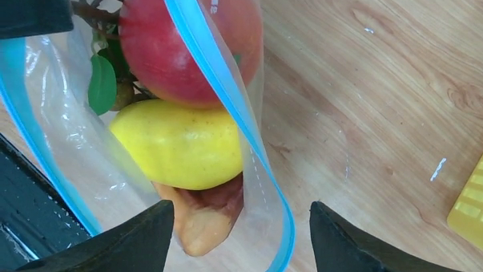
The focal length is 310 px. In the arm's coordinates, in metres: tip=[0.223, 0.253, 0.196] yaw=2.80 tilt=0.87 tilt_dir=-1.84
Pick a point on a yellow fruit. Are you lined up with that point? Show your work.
Yellow fruit: at (184, 147)
Spot straight below the gripper: (262, 187)
Gap right in the image ≈ -0.041 m
Gap up in the image ≈ 0.033 m
Image right, in the arm's axes = (cos(yaw), sin(yaw)) = (cos(2.80), sin(2.80)) = (-0.942, 0.335)
Image up, in the arm's axes = (-sin(yaw), cos(yaw)) = (-0.335, -0.942)
Move = gap right × image right + gap up × image up = -0.041 × (-0.942, 0.335) + 0.033 × (-0.335, -0.942) = (0.028, -0.045) m
Target = tip + move = (0.223, 0.253) + (0.028, -0.045) = (0.251, 0.208) m
Distance to move = √(0.028² + (-0.045)²) = 0.053 m
Lined up (within 0.02 m)? 0.053 ≥ 0.02, so no
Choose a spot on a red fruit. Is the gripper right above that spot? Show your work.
Red fruit: at (157, 54)
Spot straight below the gripper: (262, 187)
Gap right in the image ≈ -0.043 m
Gap up in the image ≈ 0.077 m
Image right, in the arm's axes = (cos(yaw), sin(yaw)) = (cos(2.80), sin(2.80)) = (-0.942, 0.335)
Image up, in the arm's axes = (-sin(yaw), cos(yaw)) = (-0.335, -0.942)
Move = gap right × image right + gap up × image up = -0.043 × (-0.942, 0.335) + 0.077 × (-0.335, -0.942) = (0.015, -0.087) m
Target = tip + move = (0.223, 0.253) + (0.015, -0.087) = (0.238, 0.166) m
Distance to move = √(0.015² + (-0.087)²) = 0.088 m
Lined up (within 0.02 m)? 0.088 ≥ 0.02, so no
